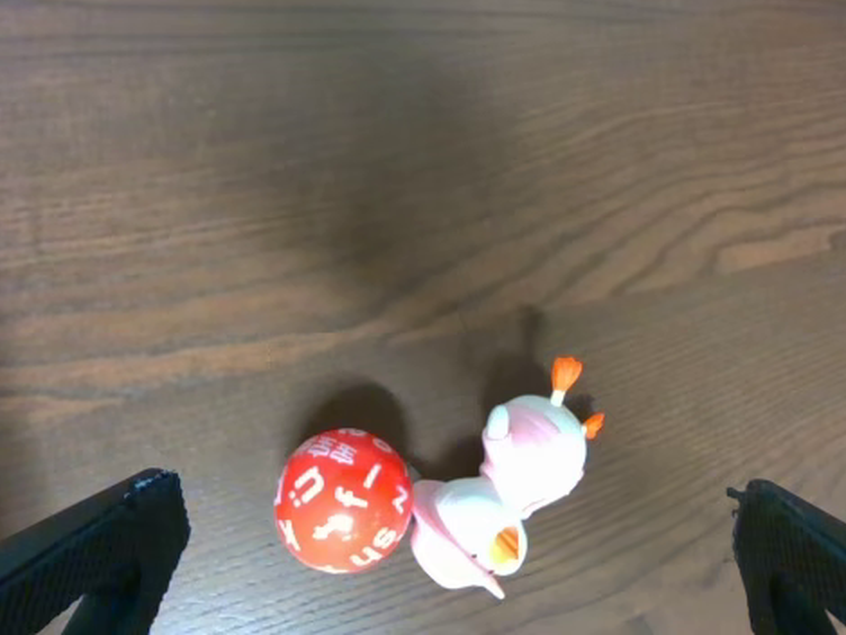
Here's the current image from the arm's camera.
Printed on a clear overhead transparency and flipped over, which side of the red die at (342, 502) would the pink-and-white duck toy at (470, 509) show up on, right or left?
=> Left
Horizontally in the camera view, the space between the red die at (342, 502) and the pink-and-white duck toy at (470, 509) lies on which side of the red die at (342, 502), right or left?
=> Right
